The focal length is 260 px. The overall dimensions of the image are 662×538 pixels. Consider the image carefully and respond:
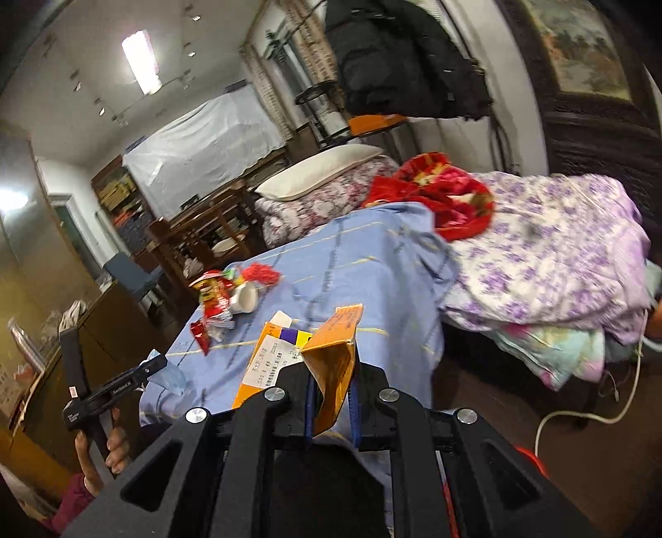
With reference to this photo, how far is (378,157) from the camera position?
1383 mm

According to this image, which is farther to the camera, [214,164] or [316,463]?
[214,164]

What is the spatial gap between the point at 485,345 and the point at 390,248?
0.521 meters

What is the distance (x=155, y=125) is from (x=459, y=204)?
3696mm

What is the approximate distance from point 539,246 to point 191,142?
3575 millimetres

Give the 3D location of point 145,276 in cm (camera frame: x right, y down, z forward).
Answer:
(-198.7, -5.9, 217.5)

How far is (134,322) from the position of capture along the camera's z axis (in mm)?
1106

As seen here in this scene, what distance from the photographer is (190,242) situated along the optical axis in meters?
1.159

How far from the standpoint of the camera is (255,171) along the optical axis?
305.7 centimetres

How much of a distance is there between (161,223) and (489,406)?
5.049 ft

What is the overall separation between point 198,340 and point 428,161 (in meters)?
1.053

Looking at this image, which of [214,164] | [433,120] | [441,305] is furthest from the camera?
[214,164]

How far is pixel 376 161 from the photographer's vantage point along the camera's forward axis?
135.2 centimetres

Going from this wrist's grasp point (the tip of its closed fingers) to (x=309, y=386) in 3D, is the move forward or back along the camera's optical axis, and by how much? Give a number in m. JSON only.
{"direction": "back", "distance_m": 0.047}

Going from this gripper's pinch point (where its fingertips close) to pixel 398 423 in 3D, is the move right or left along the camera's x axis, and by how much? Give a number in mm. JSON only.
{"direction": "right", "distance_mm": 17}

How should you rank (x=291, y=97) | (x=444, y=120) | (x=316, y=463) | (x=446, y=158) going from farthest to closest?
(x=291, y=97), (x=444, y=120), (x=446, y=158), (x=316, y=463)

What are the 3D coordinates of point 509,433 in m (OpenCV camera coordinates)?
(0.461, 0.393, 0.454)

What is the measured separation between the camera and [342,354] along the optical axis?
8.5cm

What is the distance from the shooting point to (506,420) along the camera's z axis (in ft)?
1.598

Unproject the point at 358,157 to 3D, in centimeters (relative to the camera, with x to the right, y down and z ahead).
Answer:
(14.5, -70.7, 131.9)

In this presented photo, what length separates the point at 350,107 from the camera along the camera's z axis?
0.816 m

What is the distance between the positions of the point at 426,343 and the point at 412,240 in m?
0.232

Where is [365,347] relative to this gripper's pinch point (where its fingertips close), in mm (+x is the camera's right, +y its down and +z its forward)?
(36, 36, 150)

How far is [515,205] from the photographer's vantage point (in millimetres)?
656

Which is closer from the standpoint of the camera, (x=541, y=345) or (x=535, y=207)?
(x=541, y=345)

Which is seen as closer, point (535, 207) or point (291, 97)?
point (535, 207)

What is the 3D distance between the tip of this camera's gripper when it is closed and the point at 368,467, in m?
0.162
